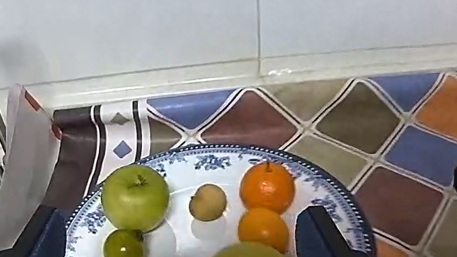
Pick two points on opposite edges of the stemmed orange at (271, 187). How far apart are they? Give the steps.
Actual size ≈ 4.0 cm
Opposite edges: (241, 182), (295, 191)
Size in the image = √((295 − 241)² + (191 − 182)²) = 55 px
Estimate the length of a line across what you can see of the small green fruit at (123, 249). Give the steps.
Actual size ≈ 2.8 cm
Opposite edges: (102, 249), (145, 249)
Size in the image = 145 − 102 = 43 px
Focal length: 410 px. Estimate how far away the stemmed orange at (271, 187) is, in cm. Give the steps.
Distance = focal length × actual size / size in the image = 410 × 4.0 / 55 = 29.8 cm
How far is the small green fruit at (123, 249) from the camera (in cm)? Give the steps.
Distance = focal length × actual size / size in the image = 410 × 2.8 / 43 = 26.7 cm
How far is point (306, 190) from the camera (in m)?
0.30
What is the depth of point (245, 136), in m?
0.38
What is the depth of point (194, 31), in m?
0.37
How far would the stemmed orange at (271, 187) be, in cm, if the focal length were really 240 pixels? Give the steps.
Distance = focal length × actual size / size in the image = 240 × 4.0 / 55 = 17.5 cm
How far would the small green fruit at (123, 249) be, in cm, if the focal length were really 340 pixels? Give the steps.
Distance = focal length × actual size / size in the image = 340 × 2.8 / 43 = 22.1 cm
